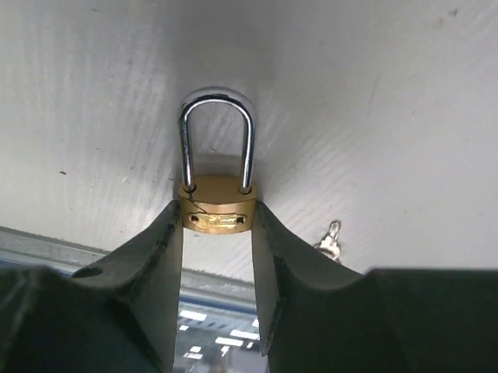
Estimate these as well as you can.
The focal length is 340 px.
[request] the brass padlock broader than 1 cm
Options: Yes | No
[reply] Yes
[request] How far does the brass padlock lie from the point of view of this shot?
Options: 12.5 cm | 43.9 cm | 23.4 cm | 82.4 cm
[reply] 12.5 cm
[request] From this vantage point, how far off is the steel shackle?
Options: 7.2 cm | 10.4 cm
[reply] 10.4 cm
